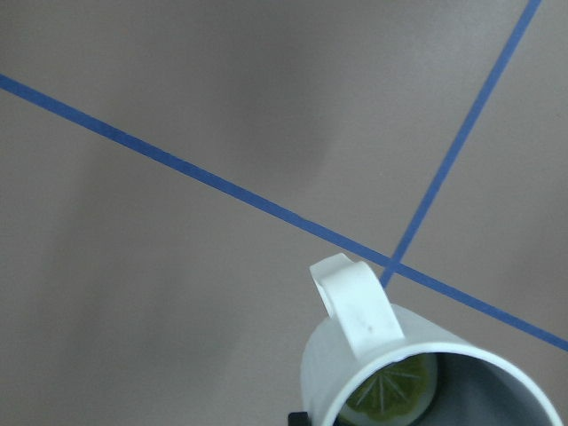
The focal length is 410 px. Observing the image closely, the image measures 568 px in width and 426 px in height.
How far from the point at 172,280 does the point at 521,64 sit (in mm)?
353

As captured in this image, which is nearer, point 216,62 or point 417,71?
point 216,62

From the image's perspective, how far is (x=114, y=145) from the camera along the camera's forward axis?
32.5 cm

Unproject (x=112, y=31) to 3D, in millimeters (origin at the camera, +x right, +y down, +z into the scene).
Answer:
(-129, -138, 308)

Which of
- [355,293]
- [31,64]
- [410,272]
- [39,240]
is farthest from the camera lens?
[410,272]

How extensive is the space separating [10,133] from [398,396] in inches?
12.82

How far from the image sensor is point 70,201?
12.98 inches

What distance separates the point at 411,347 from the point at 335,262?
4.8 centimetres

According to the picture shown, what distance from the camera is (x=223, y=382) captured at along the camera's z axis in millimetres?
380

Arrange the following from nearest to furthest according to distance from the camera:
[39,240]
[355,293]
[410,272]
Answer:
[355,293] < [39,240] < [410,272]

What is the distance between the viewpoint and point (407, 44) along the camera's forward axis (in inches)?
13.35

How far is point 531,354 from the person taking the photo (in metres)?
0.420

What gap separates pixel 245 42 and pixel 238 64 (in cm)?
1.8

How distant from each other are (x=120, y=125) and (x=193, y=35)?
8.9cm

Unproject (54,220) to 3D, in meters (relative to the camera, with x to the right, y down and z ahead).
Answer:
(-0.185, 0.004, 0.331)

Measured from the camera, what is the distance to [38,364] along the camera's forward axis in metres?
0.354

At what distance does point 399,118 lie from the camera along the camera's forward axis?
0.351m

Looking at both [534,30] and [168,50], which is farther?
[534,30]

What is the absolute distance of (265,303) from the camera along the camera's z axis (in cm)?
37.0

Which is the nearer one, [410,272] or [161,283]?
[161,283]

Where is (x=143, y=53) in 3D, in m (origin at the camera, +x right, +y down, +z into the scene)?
(-0.107, -0.123, 0.314)

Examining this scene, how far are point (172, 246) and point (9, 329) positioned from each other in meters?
0.153

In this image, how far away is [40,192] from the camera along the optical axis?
0.325m
